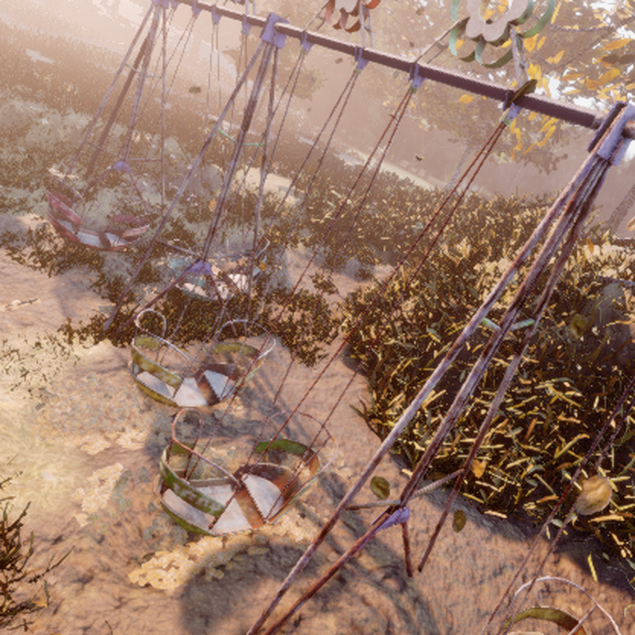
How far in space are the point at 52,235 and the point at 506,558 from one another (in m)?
12.1

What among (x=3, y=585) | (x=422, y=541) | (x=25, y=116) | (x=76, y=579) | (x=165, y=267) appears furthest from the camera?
(x=25, y=116)

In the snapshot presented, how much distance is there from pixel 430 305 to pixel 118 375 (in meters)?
7.18

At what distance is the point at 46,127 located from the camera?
17.7m

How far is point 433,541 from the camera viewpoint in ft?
22.1

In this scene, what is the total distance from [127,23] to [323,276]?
83.9m

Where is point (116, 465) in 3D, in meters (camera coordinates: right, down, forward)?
(-2.79, 2.05, 7.07)

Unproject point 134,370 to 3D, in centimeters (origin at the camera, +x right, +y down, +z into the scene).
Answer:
(-295, 85, 814)

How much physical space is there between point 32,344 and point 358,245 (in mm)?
14387

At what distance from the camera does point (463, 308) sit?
11.7m

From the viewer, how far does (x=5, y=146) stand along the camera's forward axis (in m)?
15.9

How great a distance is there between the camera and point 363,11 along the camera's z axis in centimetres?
613

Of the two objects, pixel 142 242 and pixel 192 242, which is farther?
pixel 192 242

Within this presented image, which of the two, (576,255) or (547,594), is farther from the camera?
(576,255)

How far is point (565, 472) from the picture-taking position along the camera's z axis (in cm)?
866

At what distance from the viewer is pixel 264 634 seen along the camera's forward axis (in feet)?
17.6

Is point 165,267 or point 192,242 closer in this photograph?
point 165,267

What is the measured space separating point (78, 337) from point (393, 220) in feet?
53.0

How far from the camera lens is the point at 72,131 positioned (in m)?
18.9

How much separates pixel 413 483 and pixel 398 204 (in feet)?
69.3

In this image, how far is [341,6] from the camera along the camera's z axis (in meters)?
6.43

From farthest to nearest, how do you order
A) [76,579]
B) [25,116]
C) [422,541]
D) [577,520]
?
[25,116], [577,520], [422,541], [76,579]

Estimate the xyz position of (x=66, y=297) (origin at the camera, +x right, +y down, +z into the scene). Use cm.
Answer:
(-512, -43, 1025)
